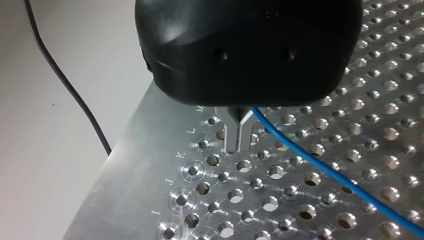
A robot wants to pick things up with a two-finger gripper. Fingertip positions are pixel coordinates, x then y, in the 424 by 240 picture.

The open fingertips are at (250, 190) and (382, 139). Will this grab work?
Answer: No

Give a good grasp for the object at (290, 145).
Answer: [[249, 145], [398, 187]]

